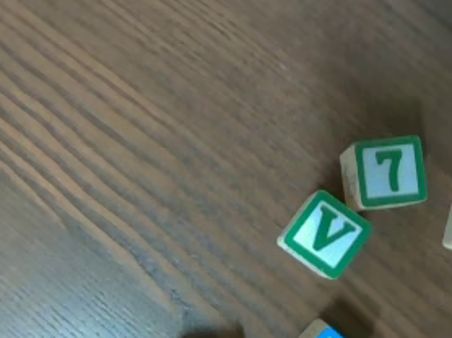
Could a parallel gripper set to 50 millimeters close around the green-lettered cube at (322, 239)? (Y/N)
Y.
